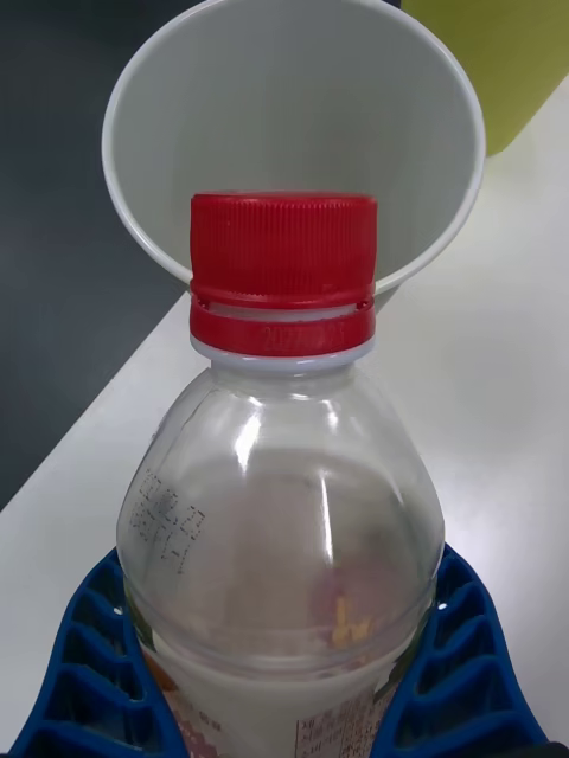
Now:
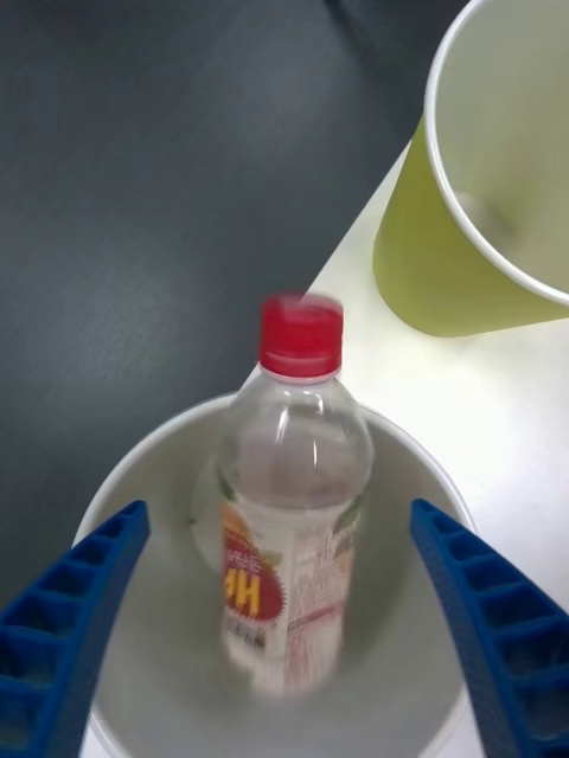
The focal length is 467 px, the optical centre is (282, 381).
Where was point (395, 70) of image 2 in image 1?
out of view
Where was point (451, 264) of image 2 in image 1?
out of view
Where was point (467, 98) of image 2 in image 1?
out of view
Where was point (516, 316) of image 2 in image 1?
[511, 16]
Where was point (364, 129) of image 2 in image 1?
out of view
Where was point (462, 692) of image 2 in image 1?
[462, 204]
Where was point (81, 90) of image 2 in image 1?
out of view
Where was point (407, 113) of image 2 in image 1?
out of view
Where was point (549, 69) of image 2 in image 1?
out of view
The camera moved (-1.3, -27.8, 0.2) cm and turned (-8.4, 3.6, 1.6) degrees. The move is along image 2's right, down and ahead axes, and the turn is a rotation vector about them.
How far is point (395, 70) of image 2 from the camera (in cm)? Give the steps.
Same point in image 1: out of view, so can't triangulate
Depth by eye ≈ 49.0 cm
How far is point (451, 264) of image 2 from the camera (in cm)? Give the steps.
Same point in image 1: out of view, so can't triangulate
Depth by eye ≈ 28.7 cm
